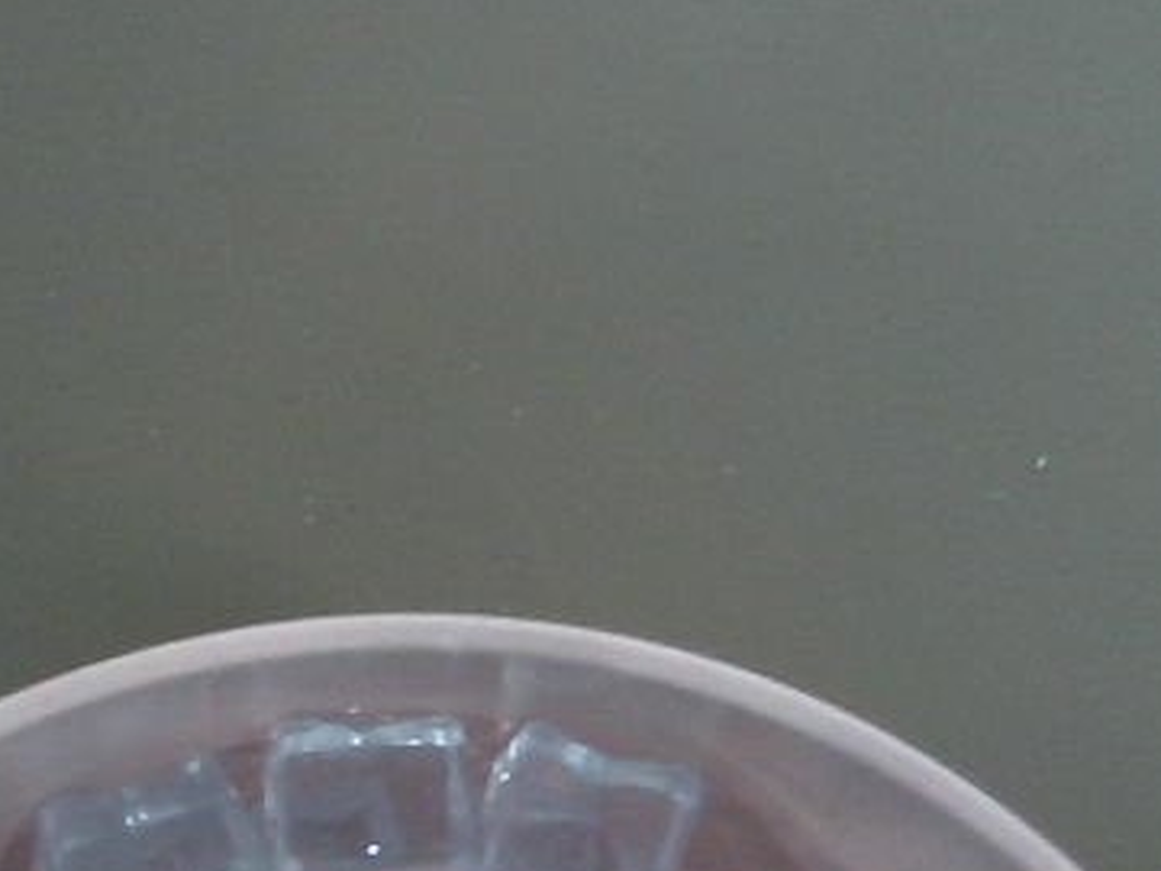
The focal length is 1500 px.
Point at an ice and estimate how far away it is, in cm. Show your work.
Pixel: (588, 827)
Endpoints: (485, 816), (676, 867)
Span in the image = sqrt((676 - 485)^2 + (867 - 816)^2) = 198 px
Actual span ≈ 2.5 cm
Distance from the camera = focal length * actual span / span in the image = 1500 * 2.5 / 198 = 18.9 cm
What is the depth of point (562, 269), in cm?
25.4
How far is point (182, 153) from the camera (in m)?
0.254
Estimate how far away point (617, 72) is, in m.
0.258
